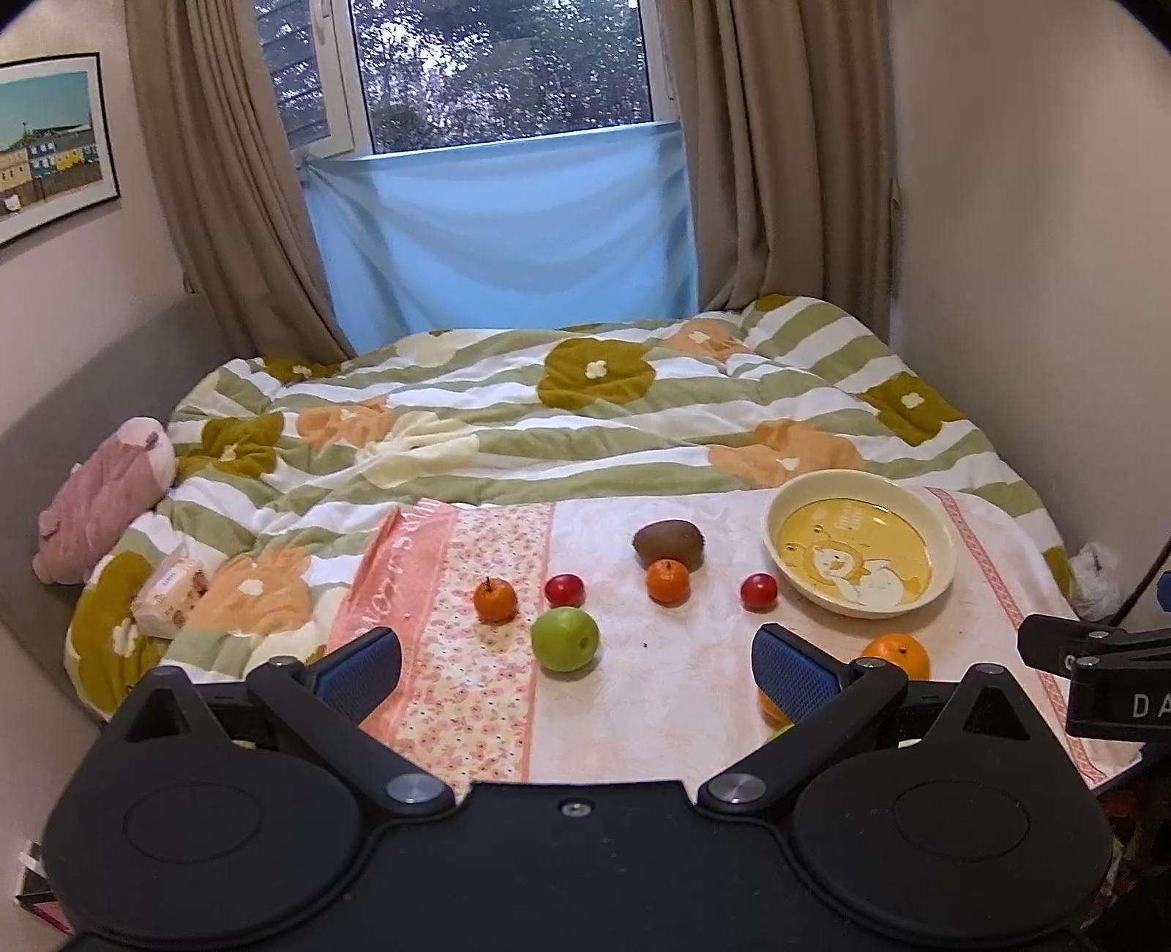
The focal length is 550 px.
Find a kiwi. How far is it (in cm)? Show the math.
Location: (677, 540)
Opposite edges: (632, 542), (703, 546)
Span in the image = √((703 − 632)² + (546 − 542)²) = 71 px
Real span ≈ 6.6 cm
Distance = focal length × real span / span in the image = 550 × 6.6 / 71 = 51.1 cm
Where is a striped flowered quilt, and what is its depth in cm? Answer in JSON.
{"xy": [294, 458], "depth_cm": 106.3}
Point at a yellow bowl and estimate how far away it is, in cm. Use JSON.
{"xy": [827, 484], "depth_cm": 54.5}
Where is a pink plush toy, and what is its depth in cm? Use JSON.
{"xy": [128, 474], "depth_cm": 80.7}
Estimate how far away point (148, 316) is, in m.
1.152
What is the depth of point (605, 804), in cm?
5.7
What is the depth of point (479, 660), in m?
0.448
